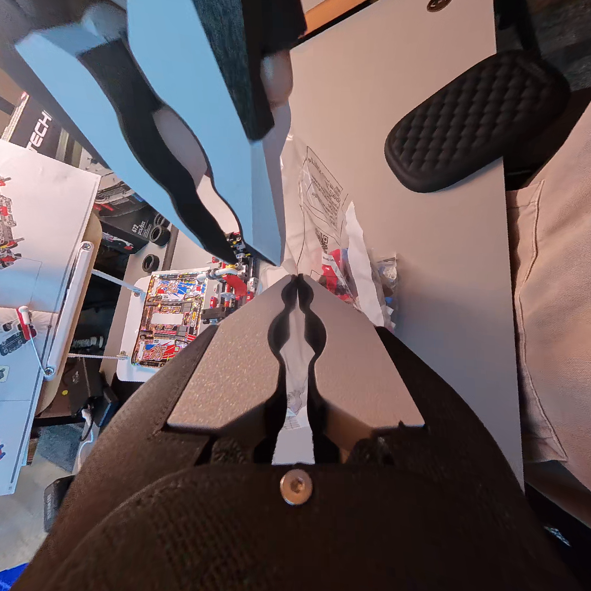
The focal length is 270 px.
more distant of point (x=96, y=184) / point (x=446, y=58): point (x=96, y=184)
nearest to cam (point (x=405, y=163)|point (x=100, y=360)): point (x=405, y=163)
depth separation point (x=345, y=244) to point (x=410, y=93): 21.8cm
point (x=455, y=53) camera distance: 38.0cm
